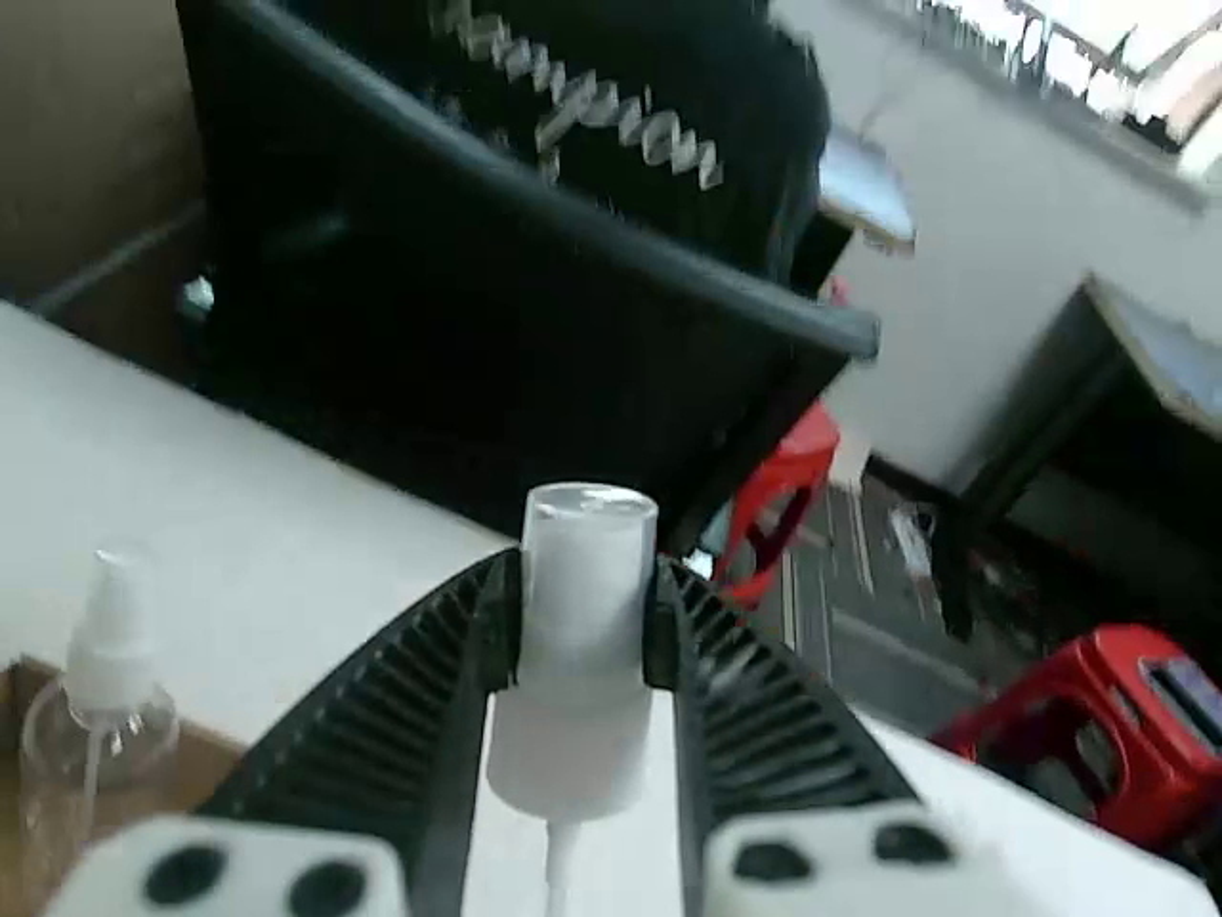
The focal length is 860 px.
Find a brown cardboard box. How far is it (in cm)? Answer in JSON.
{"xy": [210, 755], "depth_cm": 32.4}
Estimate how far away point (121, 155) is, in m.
1.12
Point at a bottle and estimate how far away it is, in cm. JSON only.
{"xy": [100, 730], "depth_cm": 25.0}
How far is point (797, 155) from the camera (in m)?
0.65
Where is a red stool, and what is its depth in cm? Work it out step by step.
Pixel: (1117, 686)
Endpoints: (1073, 774), (1147, 630)
Apparent size = sqrt((1147 - 1073)^2 + (774 - 630)^2) = 162 px
Real size ≈ 28.0 cm
Distance from the camera = focal length * real size / apparent size = 860 * 28.0 / 162 = 148.6 cm
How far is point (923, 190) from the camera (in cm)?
204.7
